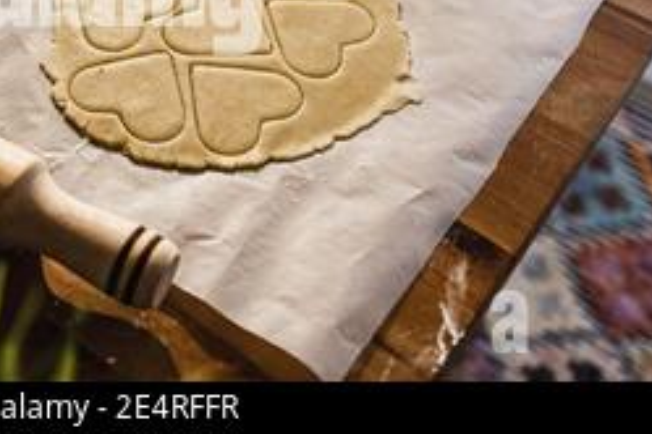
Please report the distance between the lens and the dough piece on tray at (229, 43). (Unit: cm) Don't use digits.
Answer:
One hundred nineteen centimetres.
